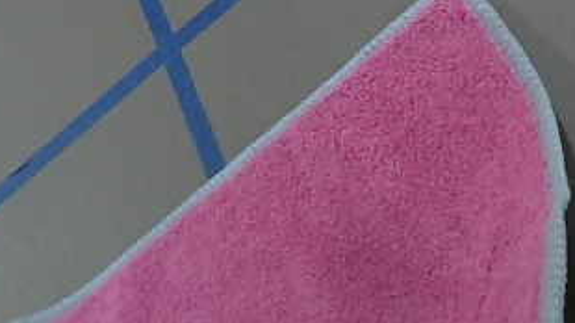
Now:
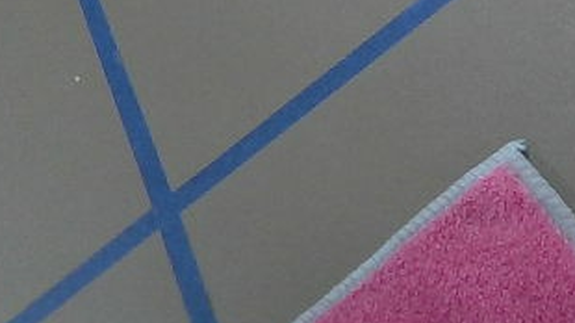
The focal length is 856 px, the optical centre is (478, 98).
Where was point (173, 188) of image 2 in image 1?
[175, 29]
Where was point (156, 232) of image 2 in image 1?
[162, 67]
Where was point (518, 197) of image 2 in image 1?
[462, 14]
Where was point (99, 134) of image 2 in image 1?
out of view
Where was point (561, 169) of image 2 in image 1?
out of view
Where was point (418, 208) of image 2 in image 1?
[380, 31]
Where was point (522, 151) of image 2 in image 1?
out of view
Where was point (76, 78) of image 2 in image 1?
out of view
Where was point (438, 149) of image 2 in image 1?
out of view
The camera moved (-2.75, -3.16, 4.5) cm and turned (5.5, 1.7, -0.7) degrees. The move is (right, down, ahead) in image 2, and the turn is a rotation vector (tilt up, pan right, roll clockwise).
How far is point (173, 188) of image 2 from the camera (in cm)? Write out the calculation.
Same point in image 1: (175, 29)
Lens distortion: small
With the camera's turn undone = (175, 29) rotated by (-5.5, -1.7, 0.7) degrees = (148, 107)
Parallax in y = 107 - 188 = -81 px
Pixels from centre = 107 - 98 = 9 px
Depth = (focal length × move down - pixels from centre × move ahead) / parallax = (856 × (-3.16) - 9 × 4.5) / (-81) = (-2704.96 - 40.5) / (-81) = -2745.46 / (-81) = 33.9 cm
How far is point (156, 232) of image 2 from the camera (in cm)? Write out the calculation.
Same point in image 1: (162, 67)
Lens distortion: small
With the camera's turn undone = (162, 67) rotated by (-5.5, -1.7, 0.7) degrees = (132, 145)
Parallax in y = 145 - 232 = -87 px
Pixels from centre = 145 - 98 = 47 px
Depth = (focal length × move down - pixels from centre × move ahead) / parallax = (856 × (-3.16) - 47 × 4.5) / (-87) = (-2704.96 - 211.5) / (-87) = -2916.46 / (-87) = 33.5 cm
